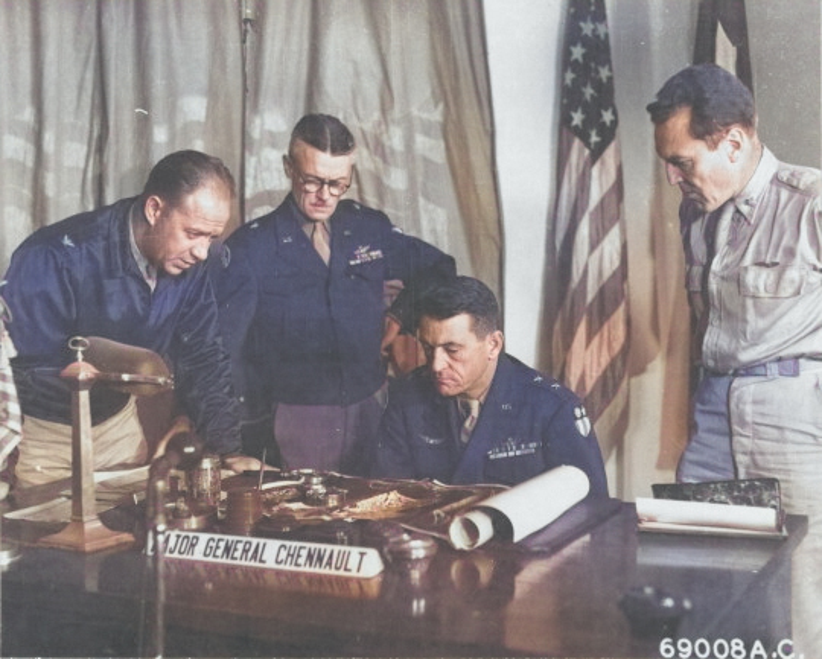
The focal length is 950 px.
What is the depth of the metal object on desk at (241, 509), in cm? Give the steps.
Opposite edges: (243, 490), (243, 535)
Physical size ≈ 10.3 cm
Size in the image = 535 - 490 = 45 px
Distance from the camera = focal length · physical size / size in the image = 950 · 10.3 / 45 = 217.4 cm
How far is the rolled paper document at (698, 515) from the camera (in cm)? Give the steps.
Opposite edges: (636, 510), (778, 520)
Physical size ≈ 31.5 cm
Size in the image = √((778 - 636)² + (520 - 510)²) = 142 px
Distance from the camera = focal length · physical size / size in the image = 950 · 31.5 / 142 = 210.7 cm
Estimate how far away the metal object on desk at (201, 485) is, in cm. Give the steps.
Opposite edges: (204, 455), (204, 508)
Physical size ≈ 12.9 cm
Size in the image = 508 - 455 = 53 px
Distance from the camera = focal length · physical size / size in the image = 950 · 12.9 / 53 = 231.2 cm
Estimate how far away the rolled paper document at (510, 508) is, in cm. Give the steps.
Opposite edges: (449, 542), (589, 480)
Physical size ≈ 32.7 cm
Size in the image = √((589 - 449)² + (542 - 480)²) = 153 px
Distance from the camera = focal length · physical size / size in the image = 950 · 32.7 / 153 = 203.0 cm
